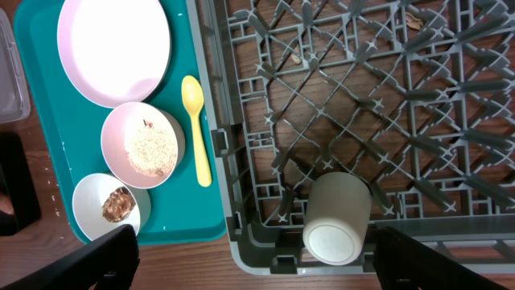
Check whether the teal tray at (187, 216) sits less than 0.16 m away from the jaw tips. Nope.
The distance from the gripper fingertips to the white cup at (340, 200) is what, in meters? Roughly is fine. 0.20 m.
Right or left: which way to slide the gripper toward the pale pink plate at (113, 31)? Left.
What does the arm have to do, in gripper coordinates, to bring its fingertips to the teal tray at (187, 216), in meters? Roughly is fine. Left by 0.11 m; down by 0.20 m; forward by 0.25 m.
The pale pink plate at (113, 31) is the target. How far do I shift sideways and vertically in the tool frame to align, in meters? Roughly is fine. Left by 0.21 m; up by 0.06 m.
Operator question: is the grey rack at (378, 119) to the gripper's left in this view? Nope.
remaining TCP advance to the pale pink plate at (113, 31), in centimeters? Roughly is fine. 34 cm.
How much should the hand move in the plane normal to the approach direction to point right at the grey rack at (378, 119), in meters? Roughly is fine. Right by 0.15 m; down by 0.03 m.
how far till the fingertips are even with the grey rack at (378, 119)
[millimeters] 232 mm.
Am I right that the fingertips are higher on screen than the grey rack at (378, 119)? Nope.
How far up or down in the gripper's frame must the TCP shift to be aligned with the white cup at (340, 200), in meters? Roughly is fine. Down by 0.09 m.
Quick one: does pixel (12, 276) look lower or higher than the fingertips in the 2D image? Lower.
